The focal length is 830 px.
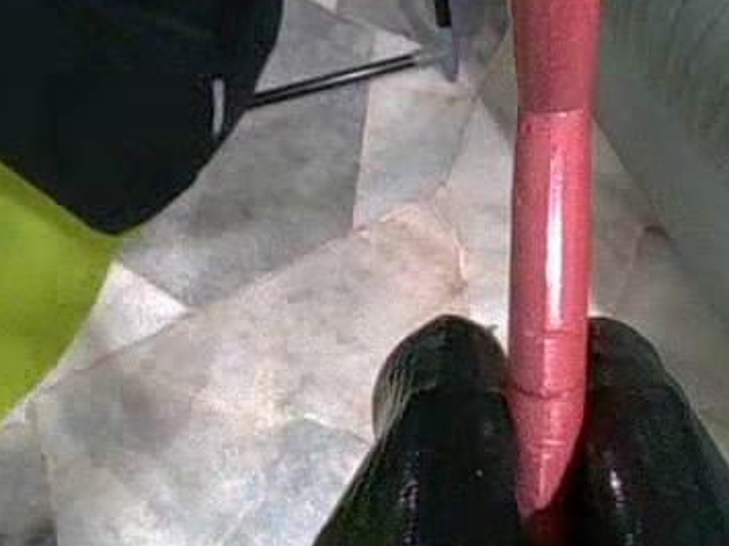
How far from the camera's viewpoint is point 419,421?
68 millimetres

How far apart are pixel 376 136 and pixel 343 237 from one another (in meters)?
0.143

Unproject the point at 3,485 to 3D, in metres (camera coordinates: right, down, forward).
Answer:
(-0.329, 0.196, 0.789)

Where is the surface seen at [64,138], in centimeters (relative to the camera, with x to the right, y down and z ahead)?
(-13.2, -6.0, 38.4)

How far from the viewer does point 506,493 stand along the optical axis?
0.062m

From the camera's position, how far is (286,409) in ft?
2.611

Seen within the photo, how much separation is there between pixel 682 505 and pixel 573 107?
0.111ft

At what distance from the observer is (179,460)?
0.783 metres

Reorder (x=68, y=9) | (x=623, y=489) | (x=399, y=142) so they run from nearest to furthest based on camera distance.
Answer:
1. (x=623, y=489)
2. (x=68, y=9)
3. (x=399, y=142)

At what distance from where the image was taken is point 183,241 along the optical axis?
921mm

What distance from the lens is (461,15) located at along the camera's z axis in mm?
1054

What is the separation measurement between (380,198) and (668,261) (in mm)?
316

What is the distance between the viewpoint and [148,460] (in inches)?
30.98

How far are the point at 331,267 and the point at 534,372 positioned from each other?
80.9cm

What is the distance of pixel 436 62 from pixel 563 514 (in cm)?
99.1

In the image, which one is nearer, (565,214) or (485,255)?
(565,214)

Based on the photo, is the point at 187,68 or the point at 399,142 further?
the point at 399,142

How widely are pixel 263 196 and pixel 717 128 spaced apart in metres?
0.522

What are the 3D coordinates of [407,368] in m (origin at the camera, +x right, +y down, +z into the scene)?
(0.004, 0.009, 0.078)

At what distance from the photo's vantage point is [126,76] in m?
0.379

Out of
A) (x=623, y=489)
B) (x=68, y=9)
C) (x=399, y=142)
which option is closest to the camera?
(x=623, y=489)

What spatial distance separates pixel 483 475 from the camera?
0.063m

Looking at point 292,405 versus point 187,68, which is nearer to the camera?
point 187,68
